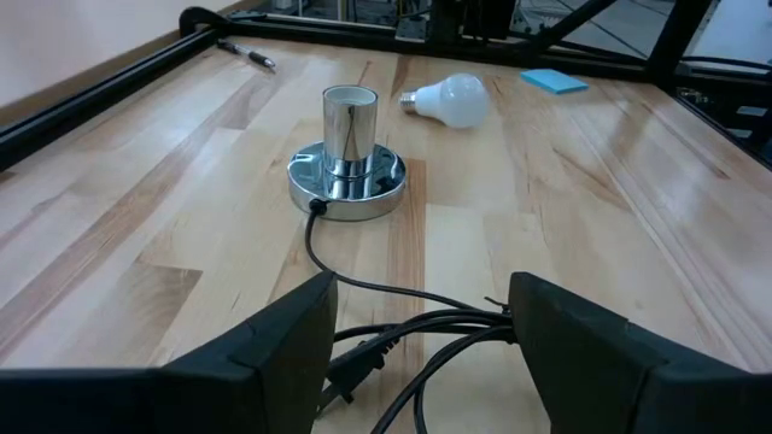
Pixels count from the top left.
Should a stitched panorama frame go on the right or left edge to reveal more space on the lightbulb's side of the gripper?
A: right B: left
A: right
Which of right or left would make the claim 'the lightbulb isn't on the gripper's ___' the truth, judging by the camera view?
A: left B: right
A: left
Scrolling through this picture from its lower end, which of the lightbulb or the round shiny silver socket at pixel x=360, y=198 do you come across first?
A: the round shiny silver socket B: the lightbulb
A: the round shiny silver socket
